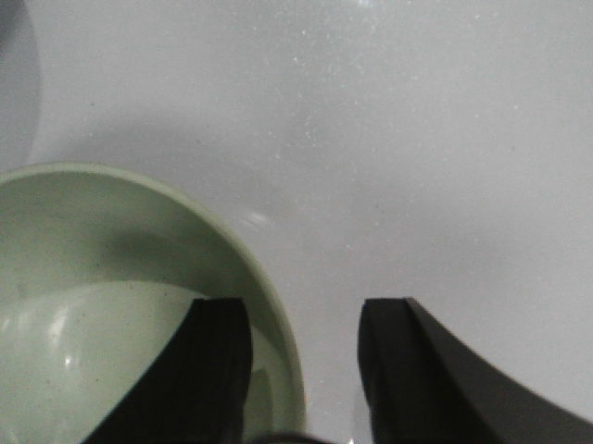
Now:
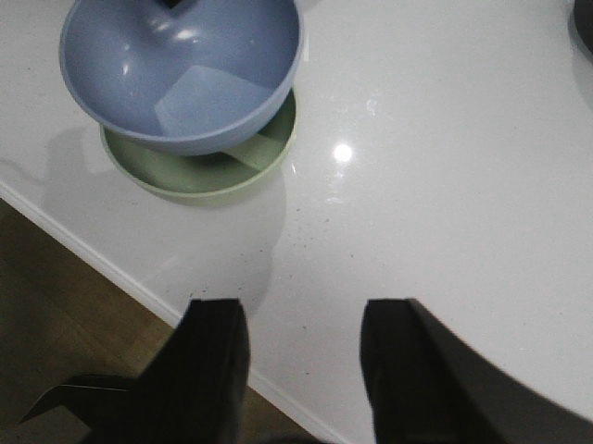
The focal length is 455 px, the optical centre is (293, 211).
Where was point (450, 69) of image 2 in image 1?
out of view
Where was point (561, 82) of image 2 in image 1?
out of view
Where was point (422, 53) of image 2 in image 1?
out of view
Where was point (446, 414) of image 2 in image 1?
on the gripper
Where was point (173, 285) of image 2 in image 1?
out of view
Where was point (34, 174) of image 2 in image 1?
out of view
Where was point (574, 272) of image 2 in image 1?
out of view
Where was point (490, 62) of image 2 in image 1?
out of view
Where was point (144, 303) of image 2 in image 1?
out of view
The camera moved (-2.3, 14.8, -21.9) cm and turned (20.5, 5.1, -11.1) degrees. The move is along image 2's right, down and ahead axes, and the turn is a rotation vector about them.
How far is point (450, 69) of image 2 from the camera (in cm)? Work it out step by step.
Same point in image 1: out of view, so can't triangulate
Depth ≈ 40.8 cm
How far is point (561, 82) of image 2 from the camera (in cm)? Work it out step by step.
Same point in image 1: out of view, so can't triangulate
Depth ≈ 40.4 cm
